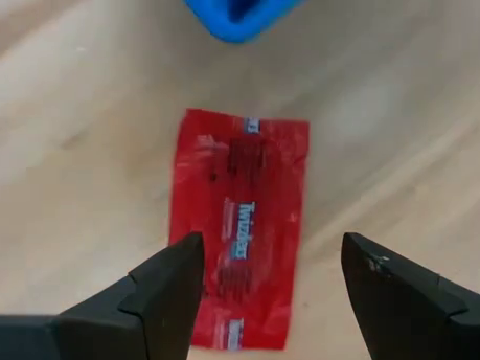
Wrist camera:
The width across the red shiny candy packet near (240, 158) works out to 6.1 centimeters.
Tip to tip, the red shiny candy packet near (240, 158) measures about 11.2 centimeters.
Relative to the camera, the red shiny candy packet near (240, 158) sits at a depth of 15.7 centimeters.
